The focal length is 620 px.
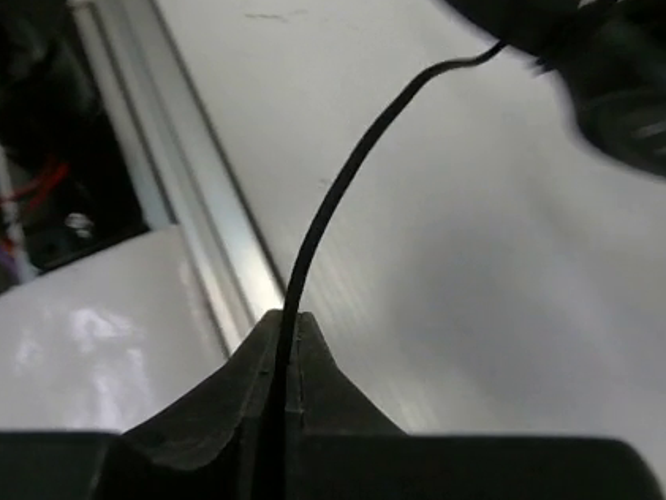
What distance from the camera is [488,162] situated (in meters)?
0.363

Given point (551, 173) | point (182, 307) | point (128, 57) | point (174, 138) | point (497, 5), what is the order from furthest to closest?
point (128, 57)
point (174, 138)
point (551, 173)
point (182, 307)
point (497, 5)

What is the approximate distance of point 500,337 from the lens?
0.317 meters

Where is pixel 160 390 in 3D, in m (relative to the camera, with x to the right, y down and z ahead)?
(-0.086, 0.070, 0.307)

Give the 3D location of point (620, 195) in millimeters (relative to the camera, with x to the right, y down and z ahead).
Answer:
(160, -30, 350)

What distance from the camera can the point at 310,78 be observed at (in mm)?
397

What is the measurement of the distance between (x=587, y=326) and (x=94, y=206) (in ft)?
0.911

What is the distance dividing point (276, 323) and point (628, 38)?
11.5cm

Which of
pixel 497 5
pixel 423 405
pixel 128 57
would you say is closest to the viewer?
pixel 497 5

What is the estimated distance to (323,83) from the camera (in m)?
0.395

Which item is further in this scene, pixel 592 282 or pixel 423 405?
pixel 592 282

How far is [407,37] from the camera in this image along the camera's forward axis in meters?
0.408

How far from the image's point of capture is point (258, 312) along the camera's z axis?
0.330m

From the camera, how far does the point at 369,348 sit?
31.8cm

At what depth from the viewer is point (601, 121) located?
0.571 feet

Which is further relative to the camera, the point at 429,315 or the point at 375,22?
the point at 375,22

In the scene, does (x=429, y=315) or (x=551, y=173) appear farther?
(x=551, y=173)

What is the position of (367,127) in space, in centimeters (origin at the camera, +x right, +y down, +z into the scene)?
(2.1, -7.4, 37.8)

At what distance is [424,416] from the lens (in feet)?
0.991

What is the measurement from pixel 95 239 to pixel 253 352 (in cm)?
26.2

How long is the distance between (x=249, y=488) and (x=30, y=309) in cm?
32.9

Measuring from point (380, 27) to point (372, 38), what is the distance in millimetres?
11

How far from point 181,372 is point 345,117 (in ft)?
0.592
